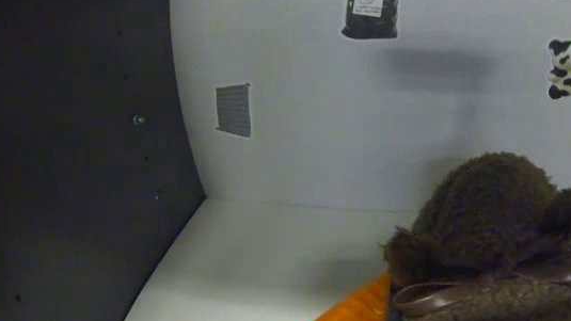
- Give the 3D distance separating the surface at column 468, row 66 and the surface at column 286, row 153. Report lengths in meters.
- around 0.150 metres
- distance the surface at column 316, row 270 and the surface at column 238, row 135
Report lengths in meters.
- around 0.125 metres
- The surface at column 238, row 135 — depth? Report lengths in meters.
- around 0.266 metres
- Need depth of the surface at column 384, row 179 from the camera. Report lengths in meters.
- around 0.253 metres
